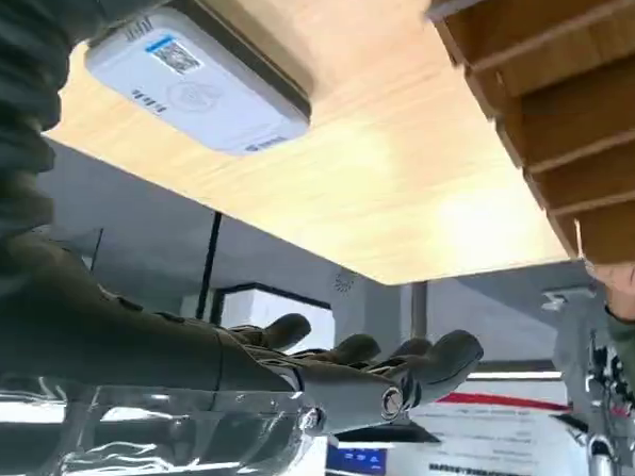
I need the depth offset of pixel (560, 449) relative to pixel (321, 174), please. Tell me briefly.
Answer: Approximately 594.8 centimeters.
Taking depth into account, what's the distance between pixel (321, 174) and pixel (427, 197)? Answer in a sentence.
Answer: I'd say 11.4 centimeters.
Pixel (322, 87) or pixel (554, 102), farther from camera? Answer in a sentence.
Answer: That's pixel (322, 87).
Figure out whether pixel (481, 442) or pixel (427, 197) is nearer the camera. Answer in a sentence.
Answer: That would be pixel (427, 197).
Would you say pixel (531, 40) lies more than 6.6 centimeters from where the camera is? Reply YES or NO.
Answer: YES
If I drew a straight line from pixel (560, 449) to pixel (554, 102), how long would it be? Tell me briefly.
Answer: Just about 778.3 centimeters.
